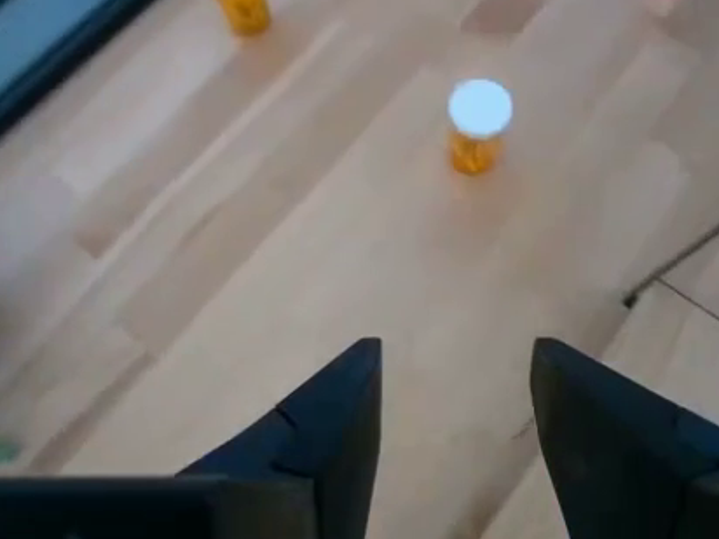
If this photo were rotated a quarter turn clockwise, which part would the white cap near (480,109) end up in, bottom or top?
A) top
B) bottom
B) bottom
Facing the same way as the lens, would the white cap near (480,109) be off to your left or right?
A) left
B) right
B) right
